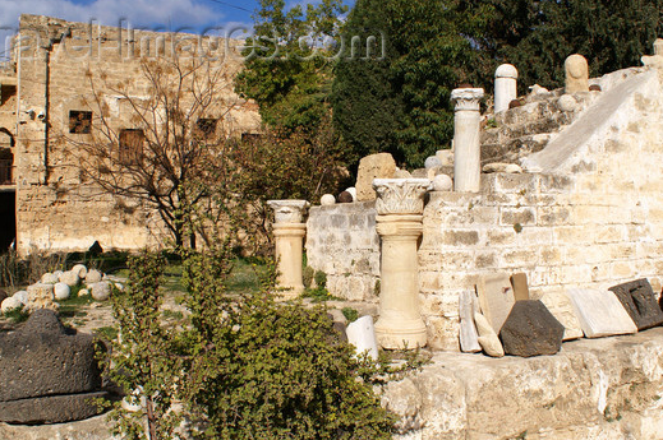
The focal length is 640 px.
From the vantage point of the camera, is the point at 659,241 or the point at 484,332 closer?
the point at 484,332

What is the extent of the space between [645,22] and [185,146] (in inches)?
470

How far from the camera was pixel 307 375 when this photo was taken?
11.2 feet

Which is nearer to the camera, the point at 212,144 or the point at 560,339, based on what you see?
the point at 560,339

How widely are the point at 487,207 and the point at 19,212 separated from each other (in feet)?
50.4

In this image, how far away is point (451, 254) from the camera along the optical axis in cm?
583

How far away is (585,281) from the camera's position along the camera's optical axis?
22.3 ft

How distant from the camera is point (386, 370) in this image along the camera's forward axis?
12.5ft

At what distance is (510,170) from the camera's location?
681 cm

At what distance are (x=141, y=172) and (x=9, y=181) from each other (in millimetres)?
9746

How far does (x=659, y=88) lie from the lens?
7.49 metres

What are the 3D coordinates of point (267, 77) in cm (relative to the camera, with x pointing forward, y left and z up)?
(1792, 180, 405)

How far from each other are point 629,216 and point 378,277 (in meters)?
2.97

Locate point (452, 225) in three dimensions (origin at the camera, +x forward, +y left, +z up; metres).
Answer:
(5.85, -1.12, -0.05)

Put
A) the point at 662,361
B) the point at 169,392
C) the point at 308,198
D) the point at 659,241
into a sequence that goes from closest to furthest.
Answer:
the point at 169,392, the point at 662,361, the point at 659,241, the point at 308,198

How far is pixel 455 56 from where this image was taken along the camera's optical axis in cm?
1424

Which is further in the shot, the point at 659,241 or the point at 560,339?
the point at 659,241

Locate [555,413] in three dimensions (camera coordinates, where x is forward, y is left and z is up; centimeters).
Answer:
(511, -179, -155)

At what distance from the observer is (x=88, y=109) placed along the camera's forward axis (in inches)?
715

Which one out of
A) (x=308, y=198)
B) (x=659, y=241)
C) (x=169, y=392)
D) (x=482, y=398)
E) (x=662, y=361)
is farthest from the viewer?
(x=308, y=198)

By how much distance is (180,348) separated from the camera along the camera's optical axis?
3.47 meters

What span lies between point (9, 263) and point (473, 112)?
834 centimetres

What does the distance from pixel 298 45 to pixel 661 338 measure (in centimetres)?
1429
